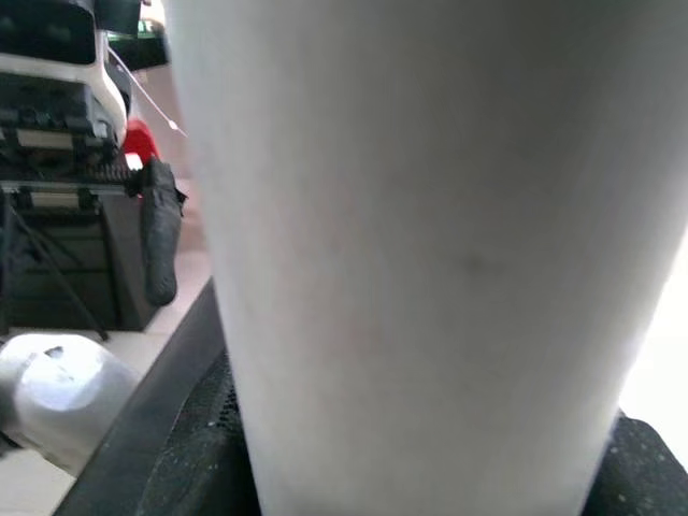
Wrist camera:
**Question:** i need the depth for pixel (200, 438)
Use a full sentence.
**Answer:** Looking through the camera, pixel (200, 438) is about 6.2 cm away.

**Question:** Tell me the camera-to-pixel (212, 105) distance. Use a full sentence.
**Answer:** In this image, the depth of pixel (212, 105) is roughly 5.4 cm.

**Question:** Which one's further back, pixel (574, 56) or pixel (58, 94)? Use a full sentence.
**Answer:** Of the pair pixel (574, 56) and pixel (58, 94), the one farther out is pixel (58, 94).

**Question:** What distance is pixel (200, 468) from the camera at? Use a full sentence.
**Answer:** The range from the camera to pixel (200, 468) is 5.9 cm.

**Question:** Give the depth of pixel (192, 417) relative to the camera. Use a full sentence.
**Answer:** Pixel (192, 417) appears at a camera distance of 6.6 cm.

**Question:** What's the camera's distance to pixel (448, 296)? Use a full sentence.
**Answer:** Pixel (448, 296) sits 5.4 cm from the camera.

